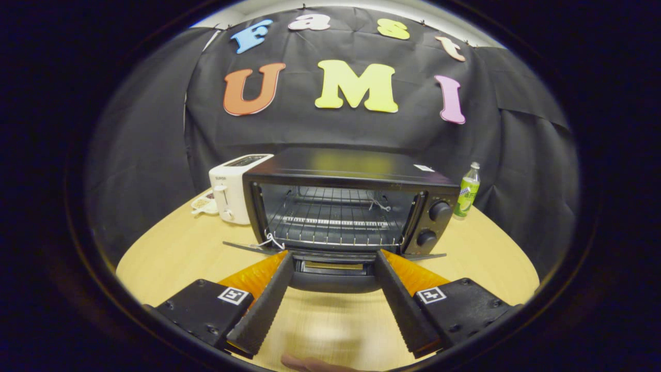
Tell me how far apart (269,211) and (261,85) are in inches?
25.79

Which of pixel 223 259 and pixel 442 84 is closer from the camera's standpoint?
pixel 223 259

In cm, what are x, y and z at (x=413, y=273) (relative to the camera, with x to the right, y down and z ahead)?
(5.6, 6.9, 9.4)

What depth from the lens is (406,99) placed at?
0.573 metres

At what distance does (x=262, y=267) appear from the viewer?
0.105 metres

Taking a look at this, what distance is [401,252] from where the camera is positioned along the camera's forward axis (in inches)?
10.15

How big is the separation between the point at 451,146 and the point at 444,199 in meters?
0.625

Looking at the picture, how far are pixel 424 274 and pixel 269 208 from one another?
0.820ft

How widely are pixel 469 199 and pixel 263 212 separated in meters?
0.517

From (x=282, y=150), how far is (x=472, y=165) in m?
0.666

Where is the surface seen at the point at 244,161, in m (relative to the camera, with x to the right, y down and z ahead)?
(-0.242, -0.082, 0.391)

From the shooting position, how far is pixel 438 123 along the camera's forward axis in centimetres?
58.6

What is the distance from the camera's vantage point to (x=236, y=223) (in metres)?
0.355

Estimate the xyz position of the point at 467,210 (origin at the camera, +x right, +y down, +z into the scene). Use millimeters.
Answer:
(395, 73, 376)

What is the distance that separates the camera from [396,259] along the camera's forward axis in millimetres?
122

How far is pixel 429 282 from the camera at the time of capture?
77 mm

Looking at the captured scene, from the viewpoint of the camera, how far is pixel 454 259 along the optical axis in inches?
9.85

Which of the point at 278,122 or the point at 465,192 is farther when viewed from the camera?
the point at 278,122

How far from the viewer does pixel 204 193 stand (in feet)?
1.586

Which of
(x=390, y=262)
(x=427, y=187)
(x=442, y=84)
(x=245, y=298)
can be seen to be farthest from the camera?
(x=442, y=84)

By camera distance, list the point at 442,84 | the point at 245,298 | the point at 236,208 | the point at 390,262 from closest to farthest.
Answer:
the point at 245,298 < the point at 390,262 < the point at 236,208 < the point at 442,84

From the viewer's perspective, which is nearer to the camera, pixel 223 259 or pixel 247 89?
pixel 223 259

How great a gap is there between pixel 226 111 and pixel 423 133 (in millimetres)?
882
